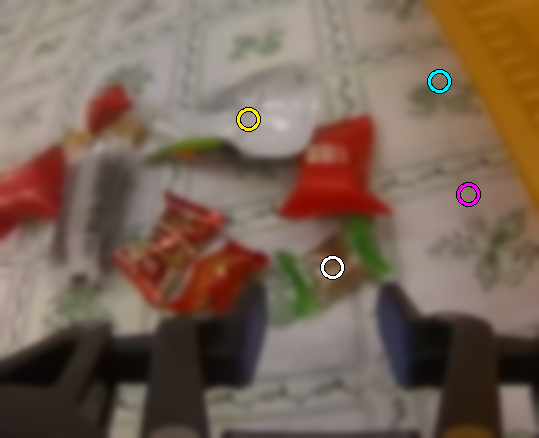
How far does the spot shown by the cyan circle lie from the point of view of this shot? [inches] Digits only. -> 9.8
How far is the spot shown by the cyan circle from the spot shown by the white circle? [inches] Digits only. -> 4.8
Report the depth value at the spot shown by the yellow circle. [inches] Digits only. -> 9.4
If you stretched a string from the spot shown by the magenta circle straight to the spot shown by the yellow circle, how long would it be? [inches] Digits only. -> 4.3
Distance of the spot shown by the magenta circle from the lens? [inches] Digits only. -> 8.3
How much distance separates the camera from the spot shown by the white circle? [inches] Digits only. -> 7.9
